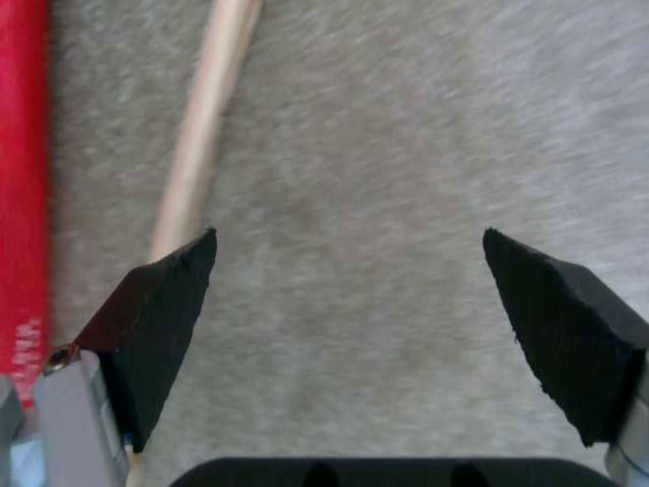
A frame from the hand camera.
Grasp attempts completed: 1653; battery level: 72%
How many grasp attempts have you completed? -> 1653 grasp attempts
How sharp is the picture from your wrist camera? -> It is rather blurry, with the surface and the items on it looking soft and smeared.
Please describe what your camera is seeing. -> An open gripper with dark fingertips is above a mottled grey-beige surface, with a pale wooden stick and a red item with white markings on the left.
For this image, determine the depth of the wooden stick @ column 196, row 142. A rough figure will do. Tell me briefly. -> It's roughly 6 in from the lens.
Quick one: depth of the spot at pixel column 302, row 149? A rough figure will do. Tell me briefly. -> Close to 6 in.
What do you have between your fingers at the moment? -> Nothing, the gripper is open and empty.
